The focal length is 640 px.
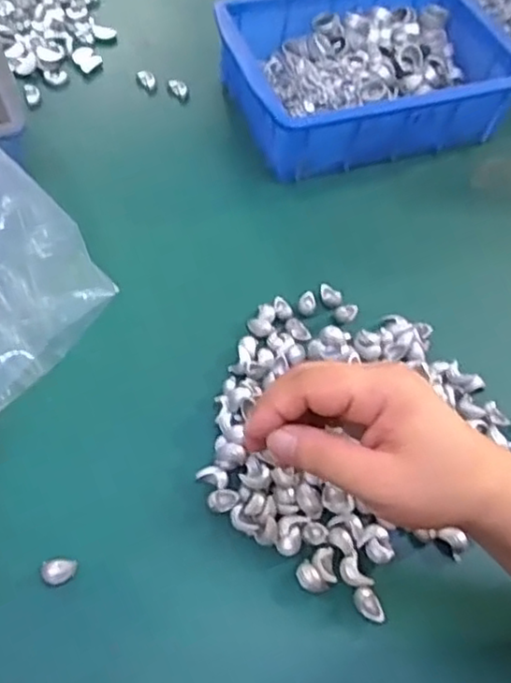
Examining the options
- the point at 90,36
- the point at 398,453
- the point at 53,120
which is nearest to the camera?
the point at 398,453

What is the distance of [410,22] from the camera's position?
618 millimetres

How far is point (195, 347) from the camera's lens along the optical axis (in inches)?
18.86

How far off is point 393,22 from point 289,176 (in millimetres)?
200

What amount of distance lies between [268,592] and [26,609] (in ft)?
0.456

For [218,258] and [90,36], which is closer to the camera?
[218,258]

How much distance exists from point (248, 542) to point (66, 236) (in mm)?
246

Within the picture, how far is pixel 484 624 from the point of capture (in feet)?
1.262

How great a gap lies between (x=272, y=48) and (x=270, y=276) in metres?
0.250

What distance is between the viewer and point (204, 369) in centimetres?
46.8

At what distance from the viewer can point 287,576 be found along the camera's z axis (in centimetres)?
38.4

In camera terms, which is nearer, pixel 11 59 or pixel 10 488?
pixel 10 488

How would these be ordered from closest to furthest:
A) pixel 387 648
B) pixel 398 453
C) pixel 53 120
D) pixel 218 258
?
pixel 398 453 → pixel 387 648 → pixel 218 258 → pixel 53 120

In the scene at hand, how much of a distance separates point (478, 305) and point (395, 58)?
0.820ft

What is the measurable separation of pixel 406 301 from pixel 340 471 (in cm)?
24.2

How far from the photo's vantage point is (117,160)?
0.550 metres

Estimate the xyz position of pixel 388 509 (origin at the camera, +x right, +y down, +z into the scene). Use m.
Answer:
(0.058, 0.073, 0.288)

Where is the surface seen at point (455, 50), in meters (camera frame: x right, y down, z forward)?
(0.187, -0.275, 0.625)

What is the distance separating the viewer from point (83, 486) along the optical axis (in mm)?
393

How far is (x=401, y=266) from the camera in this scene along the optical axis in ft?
1.714

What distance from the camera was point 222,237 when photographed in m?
0.521

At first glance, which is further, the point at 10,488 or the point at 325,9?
the point at 325,9

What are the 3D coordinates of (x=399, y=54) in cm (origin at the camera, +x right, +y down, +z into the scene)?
(13.0, -26.2, 60.0)
